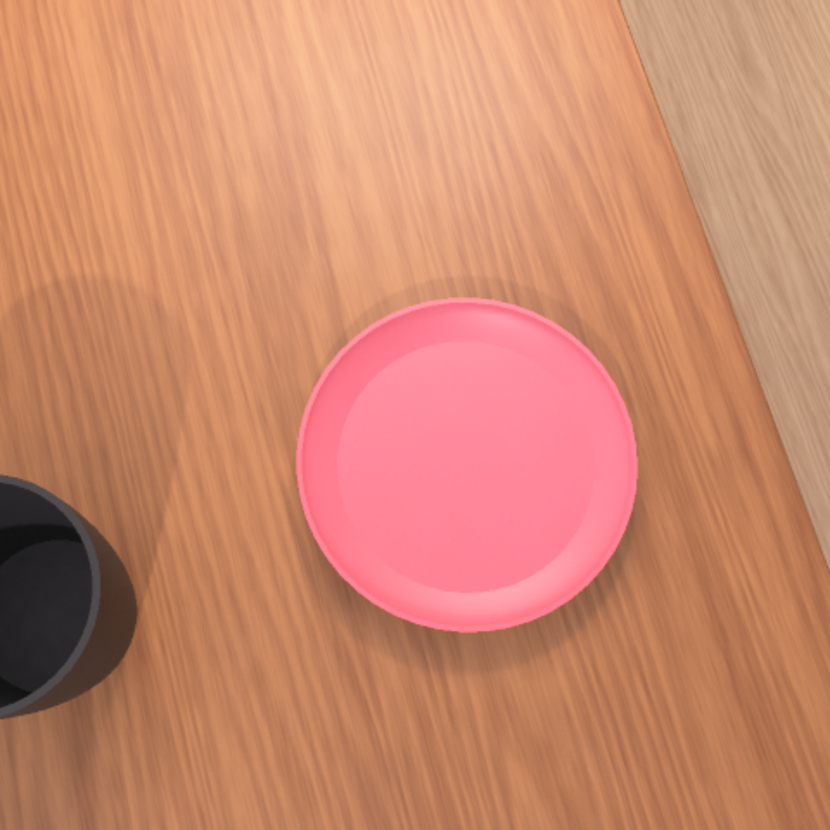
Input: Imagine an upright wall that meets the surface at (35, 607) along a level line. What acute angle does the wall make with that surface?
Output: 90 deg
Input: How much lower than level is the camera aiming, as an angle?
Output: 76 deg
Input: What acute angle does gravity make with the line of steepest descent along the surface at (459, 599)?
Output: 67 deg
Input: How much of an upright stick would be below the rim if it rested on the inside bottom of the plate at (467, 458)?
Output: 11 millimetres
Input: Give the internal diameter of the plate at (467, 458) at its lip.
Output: 161 millimetres
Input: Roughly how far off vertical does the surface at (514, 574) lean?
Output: 88 deg
